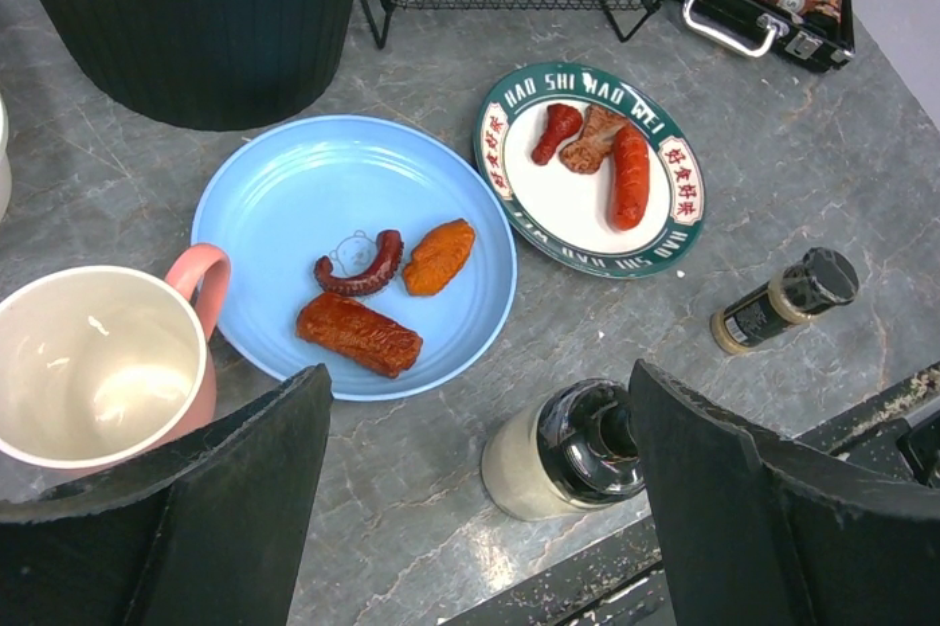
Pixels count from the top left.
Query: Is the gripper's right side, from the camera's view, the side facing the small dark spice bottle at column 783, row 300?
A. no B. yes
Result: B
Query: Suppose the picture were reflected as in a mirror. Where would the gripper sit relative to the pink mug at column 85, row 371, right or left?
A. right B. left
Result: B
Query: Suppose the pink mug at column 85, row 371 stays put and the gripper edges left from the camera's view. Does the gap between them shrink?
A. no B. yes
Result: B
Query: A vertical partition drawn in the image halfway between the black cap at column 560, row 453 and the small dark spice bottle at column 783, row 300 splits the picture in two. Which part holds the black cap at column 560, row 453: left or right?
A. right B. left
Result: B
